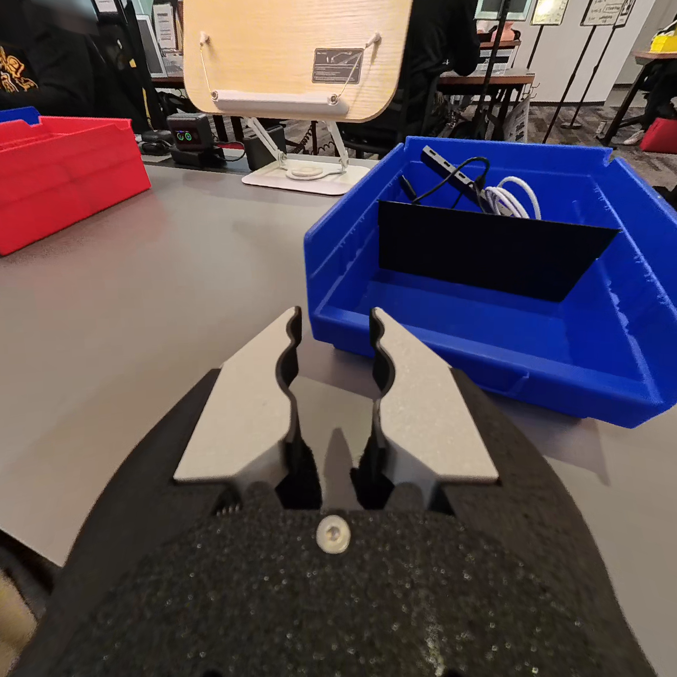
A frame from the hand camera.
Give the depth of the surface at (81, 124) relative to the camera. I need it in mm. Return JSON. -> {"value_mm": 504}
Give the depth of the surface at (55, 272) relative to the camera. I need it in mm. Return JSON. -> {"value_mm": 341}
Give the depth of the surface at (604, 256) relative to the camera. I need it in mm. Return JSON. -> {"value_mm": 231}
